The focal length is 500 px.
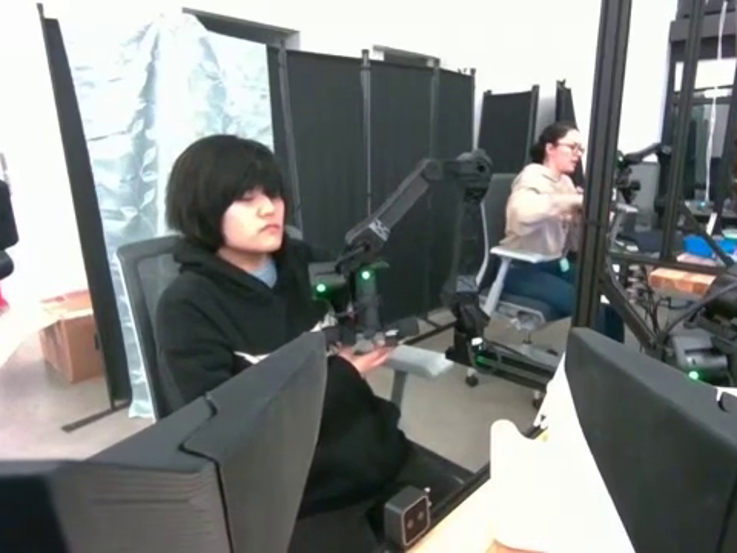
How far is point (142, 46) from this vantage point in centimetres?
203.1

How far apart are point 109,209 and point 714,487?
2376 millimetres

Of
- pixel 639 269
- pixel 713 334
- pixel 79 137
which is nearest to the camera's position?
pixel 713 334

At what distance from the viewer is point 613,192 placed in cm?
72.9

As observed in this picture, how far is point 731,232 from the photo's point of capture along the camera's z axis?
196.5 centimetres

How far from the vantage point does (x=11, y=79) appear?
2940 mm

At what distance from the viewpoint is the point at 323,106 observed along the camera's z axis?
258.0 centimetres

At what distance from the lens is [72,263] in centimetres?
315.4

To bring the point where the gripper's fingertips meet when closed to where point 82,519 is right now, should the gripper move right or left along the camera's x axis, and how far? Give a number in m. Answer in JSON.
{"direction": "left", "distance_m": 0.041}

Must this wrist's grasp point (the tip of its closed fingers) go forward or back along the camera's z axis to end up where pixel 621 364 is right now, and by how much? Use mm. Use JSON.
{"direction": "back", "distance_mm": 22}

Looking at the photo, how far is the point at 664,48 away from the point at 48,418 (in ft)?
13.07

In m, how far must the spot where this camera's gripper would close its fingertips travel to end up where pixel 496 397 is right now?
2.54

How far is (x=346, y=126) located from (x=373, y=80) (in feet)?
1.06

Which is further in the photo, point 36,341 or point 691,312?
point 36,341

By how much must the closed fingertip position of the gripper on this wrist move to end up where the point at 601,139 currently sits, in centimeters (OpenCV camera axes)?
(32.4, -22.1, 59.4)

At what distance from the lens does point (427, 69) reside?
2977 millimetres

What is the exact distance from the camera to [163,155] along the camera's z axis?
82.62 inches

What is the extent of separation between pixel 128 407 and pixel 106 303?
530 mm

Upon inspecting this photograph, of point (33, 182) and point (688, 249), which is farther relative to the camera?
point (33, 182)

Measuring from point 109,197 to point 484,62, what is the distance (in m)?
2.66

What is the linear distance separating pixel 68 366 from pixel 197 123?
1.49 m

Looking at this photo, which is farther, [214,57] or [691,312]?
[214,57]

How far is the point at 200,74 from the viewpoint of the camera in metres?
2.13

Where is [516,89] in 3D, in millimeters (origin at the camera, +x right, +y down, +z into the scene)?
(1084, -1362, 3531)

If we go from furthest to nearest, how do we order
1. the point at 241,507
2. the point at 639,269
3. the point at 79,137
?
the point at 79,137, the point at 639,269, the point at 241,507

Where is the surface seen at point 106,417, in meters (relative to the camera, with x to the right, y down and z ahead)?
(-1.188, 0.641, 2.346)

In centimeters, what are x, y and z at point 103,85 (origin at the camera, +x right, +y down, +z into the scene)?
(-102.8, -74.6, 200.4)
